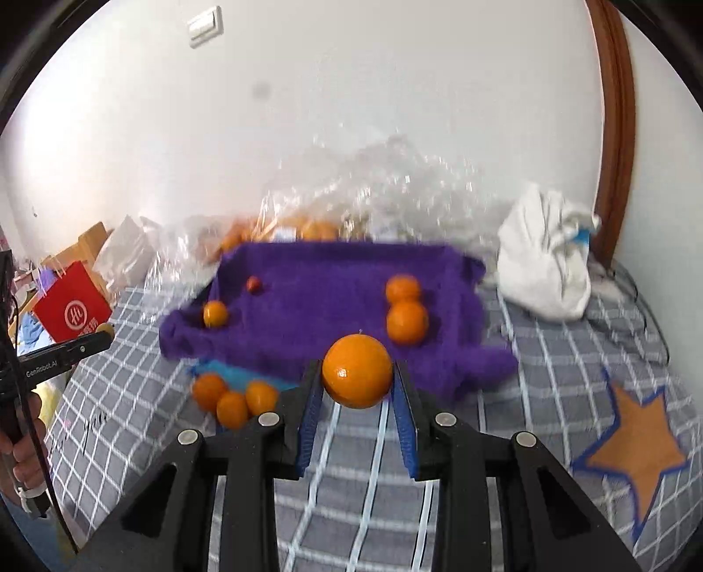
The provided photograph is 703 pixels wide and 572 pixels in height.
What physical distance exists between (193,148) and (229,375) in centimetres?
52.4

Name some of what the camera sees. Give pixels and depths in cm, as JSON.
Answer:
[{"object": "purple cloth", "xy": [334, 308], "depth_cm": 32.4}, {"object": "orange", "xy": [357, 376], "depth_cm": 10.2}]

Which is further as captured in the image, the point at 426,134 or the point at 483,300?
the point at 426,134

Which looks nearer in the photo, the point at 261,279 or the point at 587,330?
the point at 587,330

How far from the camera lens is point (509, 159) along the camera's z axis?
15.30 inches

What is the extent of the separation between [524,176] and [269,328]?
1.648ft

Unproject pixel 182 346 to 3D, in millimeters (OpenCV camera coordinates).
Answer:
(-211, 56, 275)

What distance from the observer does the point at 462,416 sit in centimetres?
20.2

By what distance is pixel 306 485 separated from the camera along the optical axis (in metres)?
0.172

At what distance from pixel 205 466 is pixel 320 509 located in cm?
14.4

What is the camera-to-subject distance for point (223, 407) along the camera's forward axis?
0.685 ft

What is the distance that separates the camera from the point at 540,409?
18.4 centimetres

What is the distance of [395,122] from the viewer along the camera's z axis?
15.50 inches

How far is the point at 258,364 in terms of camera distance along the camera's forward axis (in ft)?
0.824

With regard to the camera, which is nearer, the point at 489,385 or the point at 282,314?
the point at 489,385

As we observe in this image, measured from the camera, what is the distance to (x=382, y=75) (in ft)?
1.118

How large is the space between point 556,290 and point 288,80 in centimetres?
53.3

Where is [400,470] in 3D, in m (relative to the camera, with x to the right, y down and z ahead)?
(0.033, 0.130, 0.175)
